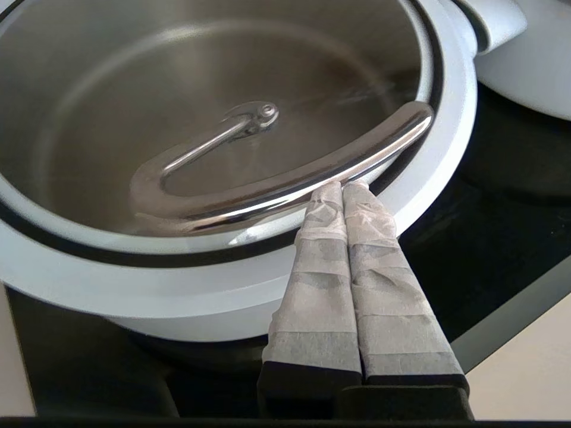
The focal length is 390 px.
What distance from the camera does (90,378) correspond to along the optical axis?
26.8cm

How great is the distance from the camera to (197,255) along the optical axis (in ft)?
0.580

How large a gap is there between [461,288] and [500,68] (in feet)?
0.714

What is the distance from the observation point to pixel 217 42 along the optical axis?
0.325 metres

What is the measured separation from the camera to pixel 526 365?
0.264 m

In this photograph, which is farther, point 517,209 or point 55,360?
point 517,209

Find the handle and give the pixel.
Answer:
(285, 184)

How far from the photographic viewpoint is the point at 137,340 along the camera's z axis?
27.6cm

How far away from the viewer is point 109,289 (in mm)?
172

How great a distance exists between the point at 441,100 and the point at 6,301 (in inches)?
13.28

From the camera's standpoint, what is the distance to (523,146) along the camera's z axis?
0.364m

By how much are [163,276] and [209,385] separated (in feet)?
0.410

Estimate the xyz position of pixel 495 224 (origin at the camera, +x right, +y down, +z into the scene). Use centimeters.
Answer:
(18.5, 1.0, 32.4)

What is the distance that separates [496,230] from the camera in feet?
1.052

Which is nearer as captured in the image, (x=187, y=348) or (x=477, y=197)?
(x=187, y=348)

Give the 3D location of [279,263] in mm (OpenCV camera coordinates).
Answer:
(-2, 23, 173)

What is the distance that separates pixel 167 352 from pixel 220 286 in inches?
5.21

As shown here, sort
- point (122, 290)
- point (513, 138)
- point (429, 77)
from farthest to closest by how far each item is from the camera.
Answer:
point (513, 138), point (429, 77), point (122, 290)
